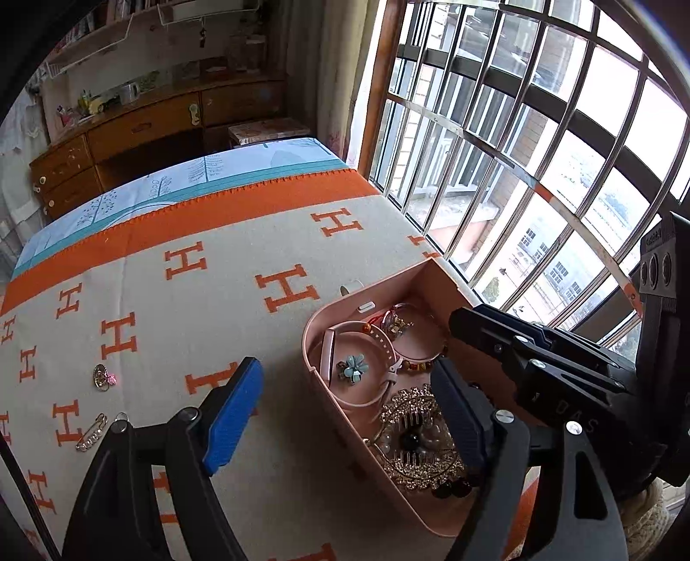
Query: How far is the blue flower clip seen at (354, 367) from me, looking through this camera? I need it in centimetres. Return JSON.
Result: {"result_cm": 18.2}
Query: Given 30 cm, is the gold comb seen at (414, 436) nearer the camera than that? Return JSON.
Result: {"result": true}
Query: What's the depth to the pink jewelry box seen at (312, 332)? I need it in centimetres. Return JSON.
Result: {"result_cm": 16.5}
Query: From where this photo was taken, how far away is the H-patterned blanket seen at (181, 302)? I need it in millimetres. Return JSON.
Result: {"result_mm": 208}
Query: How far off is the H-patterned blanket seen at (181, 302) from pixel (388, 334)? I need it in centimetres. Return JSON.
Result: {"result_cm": 18.4}
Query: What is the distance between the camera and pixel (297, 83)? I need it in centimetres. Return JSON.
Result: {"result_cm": 78.2}
